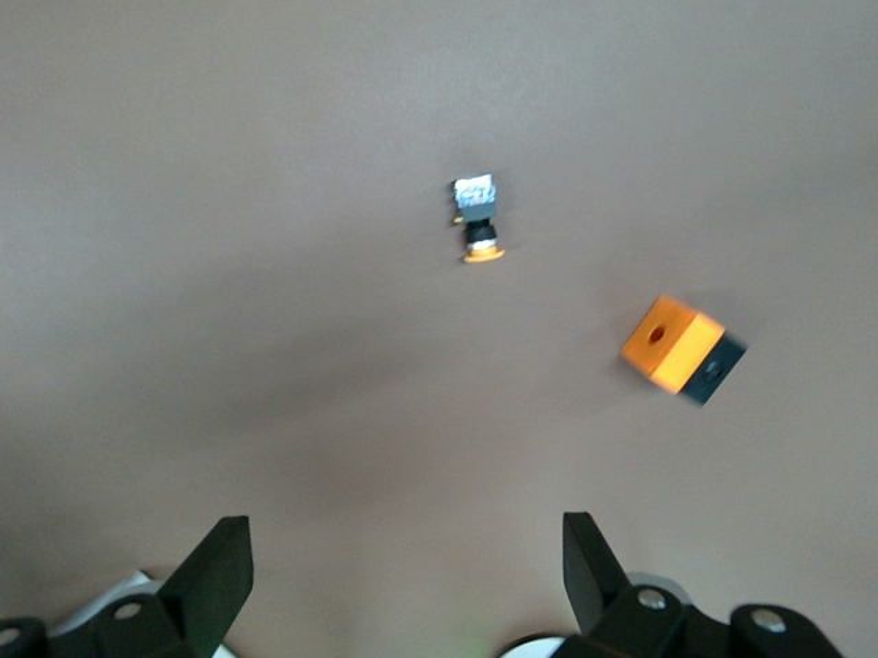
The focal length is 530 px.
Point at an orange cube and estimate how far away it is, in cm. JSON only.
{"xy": [672, 344], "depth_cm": 48.9}
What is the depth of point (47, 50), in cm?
44.0
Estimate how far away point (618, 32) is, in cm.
46.9
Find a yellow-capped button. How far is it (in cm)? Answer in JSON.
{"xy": [479, 218], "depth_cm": 48.1}
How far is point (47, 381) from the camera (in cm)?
52.4
